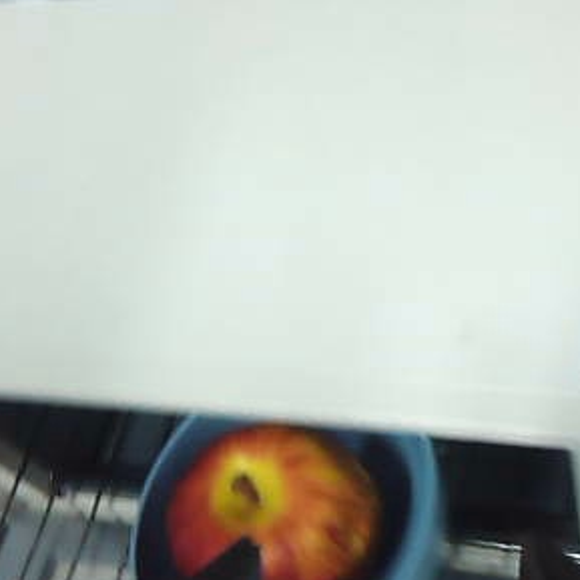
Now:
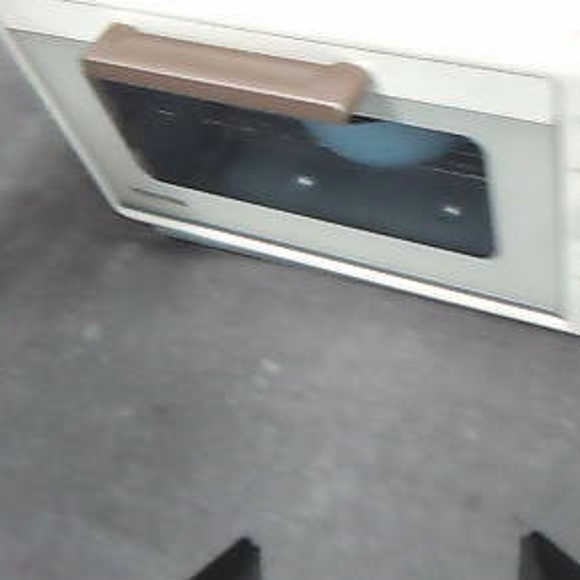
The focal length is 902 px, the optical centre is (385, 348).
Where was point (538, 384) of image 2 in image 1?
out of view
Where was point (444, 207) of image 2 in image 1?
hidden
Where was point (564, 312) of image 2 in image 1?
out of view
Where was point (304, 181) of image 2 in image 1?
hidden
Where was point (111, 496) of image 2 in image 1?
out of view
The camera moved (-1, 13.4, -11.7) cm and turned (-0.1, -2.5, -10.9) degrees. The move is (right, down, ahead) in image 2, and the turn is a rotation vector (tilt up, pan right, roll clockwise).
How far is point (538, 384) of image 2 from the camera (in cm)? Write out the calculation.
Match in image 1: out of view, so can't triangulate
Depth ≈ 49.5 cm
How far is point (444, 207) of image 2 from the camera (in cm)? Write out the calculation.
Match in image 1: hidden, so can't triangulate
Depth ≈ 44.4 cm
